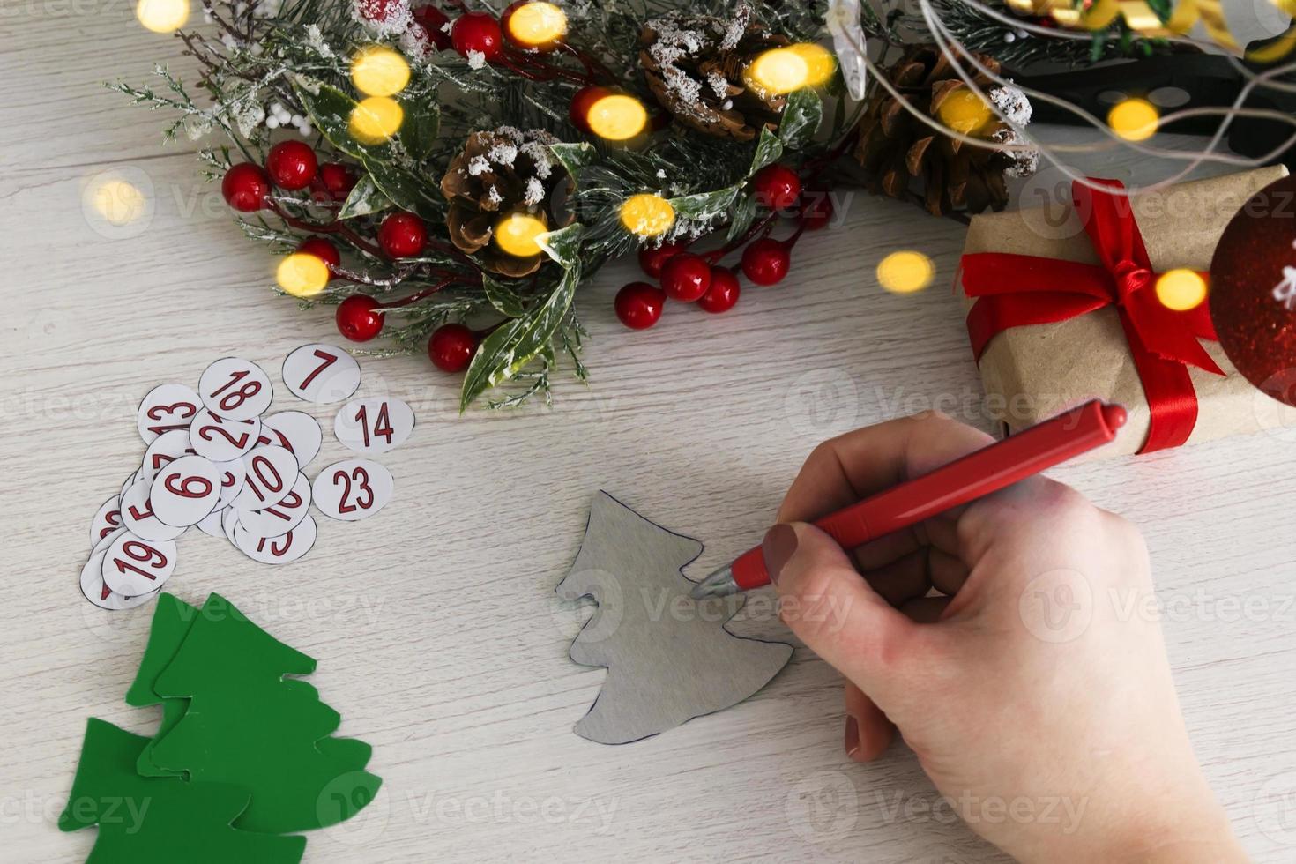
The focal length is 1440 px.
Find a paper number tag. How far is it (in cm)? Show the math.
Location: (374, 424)
Opposite edges: (333, 429), (413, 420)
Apparent span = sqrt((413 - 333)**2 + (429 - 420)**2) = 81 px
Real span ~ 2.5 cm
Distance from the camera = focal length * real span / apparent span = 1440 * 2.5 / 81 = 44.4 cm
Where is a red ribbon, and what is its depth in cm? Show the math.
Location: (1097, 290)
Opposite edges: (970, 254), (1221, 373)
Apparent span = sqrt((1221 - 970)**2 + (373 - 254)**2) = 278 px
Real span ~ 8.3 cm
Distance from the camera = focal length * real span / apparent span = 1440 * 8.3 / 278 = 43.0 cm
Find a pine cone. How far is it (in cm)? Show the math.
Location: (932, 149)
Opposite edges: (874, 87), (1007, 190)
Apparent span = sqrt((1007 - 874)**2 + (190 - 87)**2) = 168 px
Real span ~ 5.2 cm
Distance from the camera = focal length * real span / apparent span = 1440 * 5.2 / 168 = 44.6 cm
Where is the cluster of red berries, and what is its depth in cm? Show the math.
Location: (705, 265)
Opposite edges: (622, 320), (824, 196)
Apparent span = sqrt((824 - 622)**2 + (320 - 196)**2) = 237 px
Real span ~ 7.5 cm
Distance from the camera = focal length * real span / apparent span = 1440 * 7.5 / 237 = 45.6 cm
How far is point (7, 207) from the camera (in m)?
0.487
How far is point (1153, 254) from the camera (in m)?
0.433
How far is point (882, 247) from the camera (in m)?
0.475
